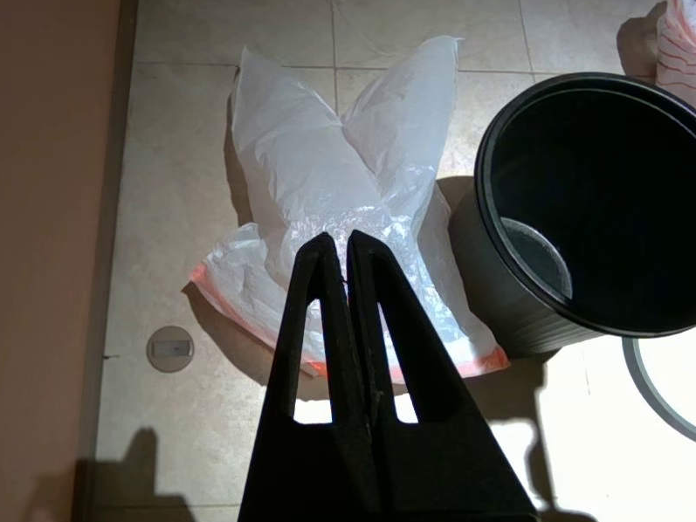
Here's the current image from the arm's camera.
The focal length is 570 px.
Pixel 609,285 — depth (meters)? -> about 0.742 m
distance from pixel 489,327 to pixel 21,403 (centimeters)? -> about 47.6 cm
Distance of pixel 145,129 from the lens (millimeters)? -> about 868 mm
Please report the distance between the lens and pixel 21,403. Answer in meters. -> about 0.479 m
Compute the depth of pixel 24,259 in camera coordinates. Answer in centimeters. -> about 48.5 cm
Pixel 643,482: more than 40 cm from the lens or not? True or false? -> true
